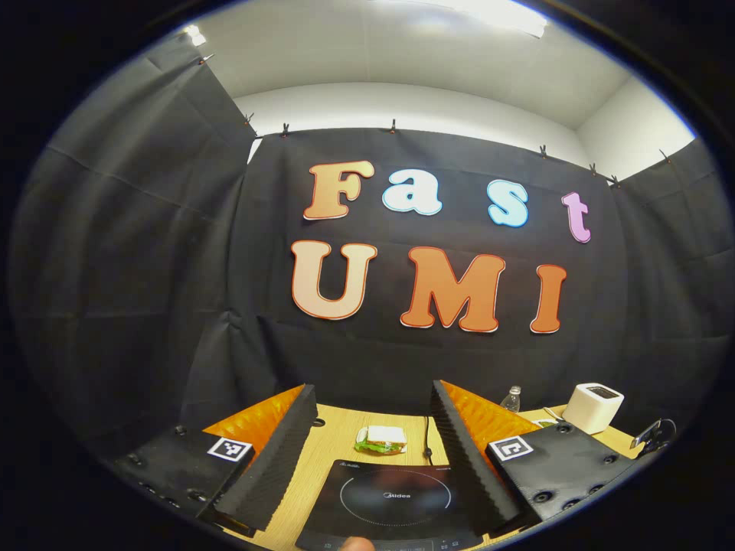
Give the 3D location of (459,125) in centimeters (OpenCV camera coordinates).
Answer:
(50.4, -94.1, 103.6)

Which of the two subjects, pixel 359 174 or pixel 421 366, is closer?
pixel 421 366

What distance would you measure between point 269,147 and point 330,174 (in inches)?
17.07

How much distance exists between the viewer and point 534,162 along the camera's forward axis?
0.885 metres

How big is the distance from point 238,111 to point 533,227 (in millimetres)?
1461

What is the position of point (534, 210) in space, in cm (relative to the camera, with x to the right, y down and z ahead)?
(71.4, -31.7, 83.6)

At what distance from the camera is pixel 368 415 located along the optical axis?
26.55 inches

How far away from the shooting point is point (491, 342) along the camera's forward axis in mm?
765

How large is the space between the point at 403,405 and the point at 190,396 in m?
0.786

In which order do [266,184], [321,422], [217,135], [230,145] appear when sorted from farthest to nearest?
[266,184] → [230,145] → [217,135] → [321,422]

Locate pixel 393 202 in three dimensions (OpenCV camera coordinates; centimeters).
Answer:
(10.1, -32.9, 92.7)

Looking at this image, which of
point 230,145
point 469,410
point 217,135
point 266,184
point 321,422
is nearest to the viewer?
point 469,410

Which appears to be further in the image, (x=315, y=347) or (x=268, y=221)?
(x=268, y=221)

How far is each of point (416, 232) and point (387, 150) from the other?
1.615ft

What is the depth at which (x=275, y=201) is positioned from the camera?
101.1cm

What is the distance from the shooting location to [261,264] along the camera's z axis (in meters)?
0.965

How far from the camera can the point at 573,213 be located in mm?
807

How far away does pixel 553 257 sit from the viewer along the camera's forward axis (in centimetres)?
78.5

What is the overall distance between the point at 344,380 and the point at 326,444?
34.6 cm

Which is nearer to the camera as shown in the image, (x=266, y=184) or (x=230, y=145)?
(x=230, y=145)

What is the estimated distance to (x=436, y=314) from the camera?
2.681 ft

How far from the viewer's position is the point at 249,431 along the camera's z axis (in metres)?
0.077

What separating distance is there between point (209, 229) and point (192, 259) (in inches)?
6.43
